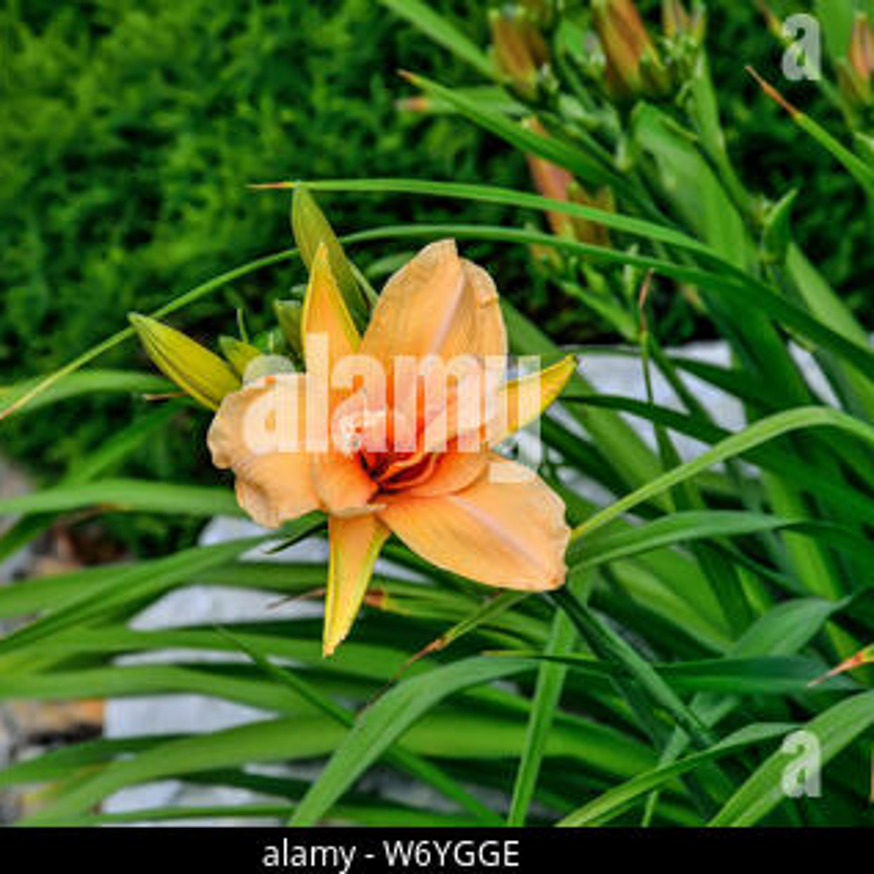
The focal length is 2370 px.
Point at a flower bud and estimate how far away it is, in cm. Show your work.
Location: (186, 362)
Opposite edges: (130, 315), (227, 392)
Apparent size = sqrt((227 - 130)^2 + (392 - 315)^2) = 124 px
Actual size ≈ 3.5 cm
Distance from the camera = focal length * actual size / apparent size = 2370 * 3.5 / 124 = 66.9 cm
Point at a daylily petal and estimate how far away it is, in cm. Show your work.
Location: (489, 527)
Opposite edges: (379, 516), (566, 539)
Apparent size = sqrt((566 - 379)^2 + (539 - 516)^2) = 188 px
Actual size ≈ 5.3 cm
Distance from the camera = focal length * actual size / apparent size = 2370 * 5.3 / 188 = 66.8 cm
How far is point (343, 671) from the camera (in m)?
1.008
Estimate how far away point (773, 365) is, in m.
0.938
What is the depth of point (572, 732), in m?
0.945
